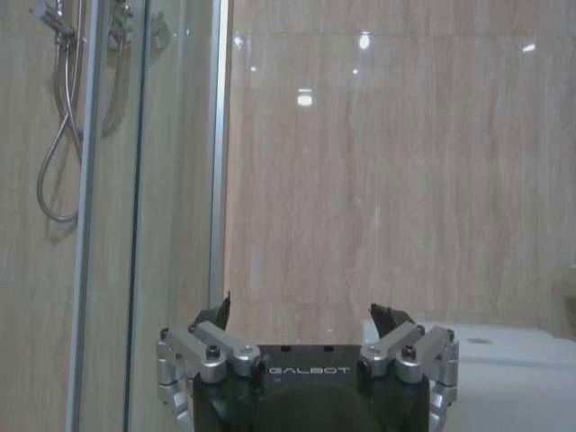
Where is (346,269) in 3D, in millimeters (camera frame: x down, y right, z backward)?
(103, 153, -791)

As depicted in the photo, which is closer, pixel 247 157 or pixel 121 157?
pixel 121 157

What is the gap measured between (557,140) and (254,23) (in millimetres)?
894

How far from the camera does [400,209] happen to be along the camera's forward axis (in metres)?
0.807

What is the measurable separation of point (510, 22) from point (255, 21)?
2.456 feet

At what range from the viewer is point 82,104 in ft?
2.847

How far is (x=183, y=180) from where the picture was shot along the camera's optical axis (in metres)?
0.623

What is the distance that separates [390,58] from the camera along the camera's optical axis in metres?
0.848

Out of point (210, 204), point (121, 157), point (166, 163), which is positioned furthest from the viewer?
point (210, 204)

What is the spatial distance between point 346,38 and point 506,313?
722 millimetres

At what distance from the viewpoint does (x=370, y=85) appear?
842 mm

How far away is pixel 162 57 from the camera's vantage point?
1.702 feet

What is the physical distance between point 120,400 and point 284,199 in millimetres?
513

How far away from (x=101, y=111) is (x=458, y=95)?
0.874 metres

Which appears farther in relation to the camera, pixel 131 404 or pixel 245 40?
pixel 245 40

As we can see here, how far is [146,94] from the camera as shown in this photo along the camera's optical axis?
459 mm

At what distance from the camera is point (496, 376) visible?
422 millimetres

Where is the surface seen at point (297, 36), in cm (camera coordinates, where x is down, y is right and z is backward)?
(-40.6, 2.4, -86.4)

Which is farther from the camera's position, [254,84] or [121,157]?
[254,84]

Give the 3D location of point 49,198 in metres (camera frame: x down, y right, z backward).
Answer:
(-0.045, -0.710, -0.863)

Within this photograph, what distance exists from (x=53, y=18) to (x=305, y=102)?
2.364 ft

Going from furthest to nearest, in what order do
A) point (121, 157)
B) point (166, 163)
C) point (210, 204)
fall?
1. point (210, 204)
2. point (166, 163)
3. point (121, 157)

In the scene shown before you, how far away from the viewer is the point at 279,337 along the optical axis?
761 millimetres
